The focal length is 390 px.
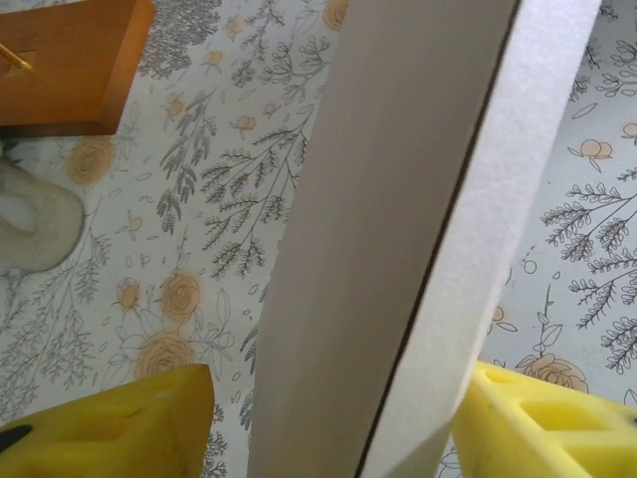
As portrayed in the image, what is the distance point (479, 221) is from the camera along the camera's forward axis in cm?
6.3

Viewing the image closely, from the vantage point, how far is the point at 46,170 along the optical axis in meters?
0.300

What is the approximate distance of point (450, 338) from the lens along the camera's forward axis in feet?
0.214

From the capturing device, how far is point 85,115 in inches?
11.05

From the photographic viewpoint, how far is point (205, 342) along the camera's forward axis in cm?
22.0

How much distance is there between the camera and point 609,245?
178 mm

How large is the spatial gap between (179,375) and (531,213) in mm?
178

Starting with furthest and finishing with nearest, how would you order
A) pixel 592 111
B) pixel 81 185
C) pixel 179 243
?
pixel 81 185 → pixel 179 243 → pixel 592 111

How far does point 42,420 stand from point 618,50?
281mm

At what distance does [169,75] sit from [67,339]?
20.1 centimetres

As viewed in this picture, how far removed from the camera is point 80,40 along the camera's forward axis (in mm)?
309

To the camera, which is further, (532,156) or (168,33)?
(168,33)

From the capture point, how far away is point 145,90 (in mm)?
296

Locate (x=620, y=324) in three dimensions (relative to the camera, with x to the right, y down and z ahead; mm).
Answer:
(131, 37, 168)

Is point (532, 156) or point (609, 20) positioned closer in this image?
point (532, 156)

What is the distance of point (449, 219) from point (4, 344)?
1.040ft

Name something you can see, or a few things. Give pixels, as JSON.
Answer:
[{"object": "box", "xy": [378, 249]}]

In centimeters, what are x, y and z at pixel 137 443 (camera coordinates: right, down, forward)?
(-2.9, 3.2, 6.0)
